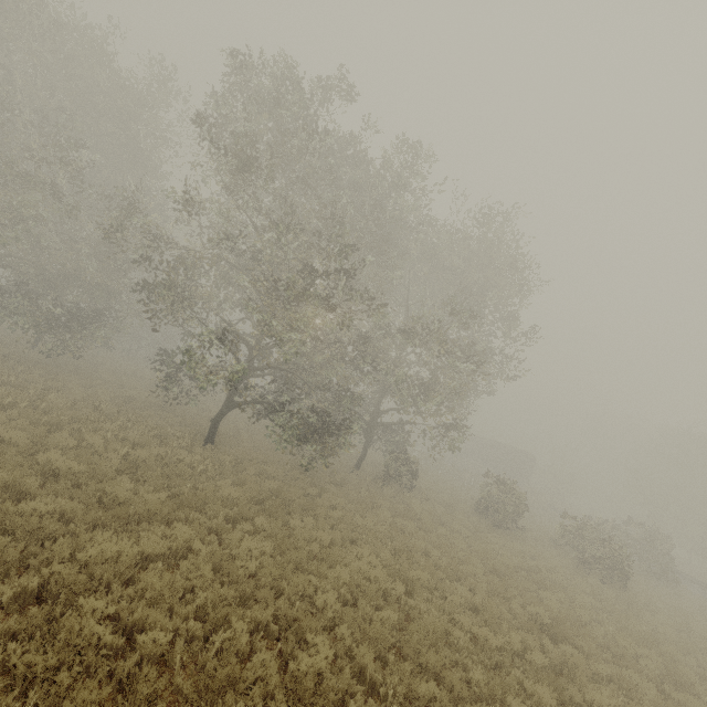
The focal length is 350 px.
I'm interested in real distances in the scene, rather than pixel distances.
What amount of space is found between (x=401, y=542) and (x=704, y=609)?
20370 mm

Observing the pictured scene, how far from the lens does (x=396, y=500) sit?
19.2 m

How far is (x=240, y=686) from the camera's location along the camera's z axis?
16.5 ft

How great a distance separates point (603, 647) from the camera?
10969 millimetres

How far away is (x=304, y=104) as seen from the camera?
39.0 feet

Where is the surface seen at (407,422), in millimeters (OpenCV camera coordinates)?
(3337, 4300, 22016)

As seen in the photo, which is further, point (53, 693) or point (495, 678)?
point (495, 678)

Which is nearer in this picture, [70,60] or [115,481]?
[115,481]

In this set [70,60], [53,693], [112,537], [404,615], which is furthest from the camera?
[70,60]

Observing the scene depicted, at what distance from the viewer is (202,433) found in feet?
58.3

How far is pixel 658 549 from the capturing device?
23078mm

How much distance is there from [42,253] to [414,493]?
25826 millimetres

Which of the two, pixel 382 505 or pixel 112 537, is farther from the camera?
pixel 382 505

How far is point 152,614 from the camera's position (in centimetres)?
567

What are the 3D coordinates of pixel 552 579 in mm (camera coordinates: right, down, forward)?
(8606, 9751, 15258)

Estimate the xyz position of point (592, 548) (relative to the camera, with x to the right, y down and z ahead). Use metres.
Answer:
(12.67, 10.33, 18.73)

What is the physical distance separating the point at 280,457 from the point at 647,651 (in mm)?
15137

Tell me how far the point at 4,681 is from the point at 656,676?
14.7 m

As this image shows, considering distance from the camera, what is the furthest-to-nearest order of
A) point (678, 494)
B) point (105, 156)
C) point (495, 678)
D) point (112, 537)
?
1. point (678, 494)
2. point (105, 156)
3. point (112, 537)
4. point (495, 678)

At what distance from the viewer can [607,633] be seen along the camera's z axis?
12234mm

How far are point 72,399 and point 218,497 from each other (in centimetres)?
977

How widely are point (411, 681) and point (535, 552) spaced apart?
14.7m
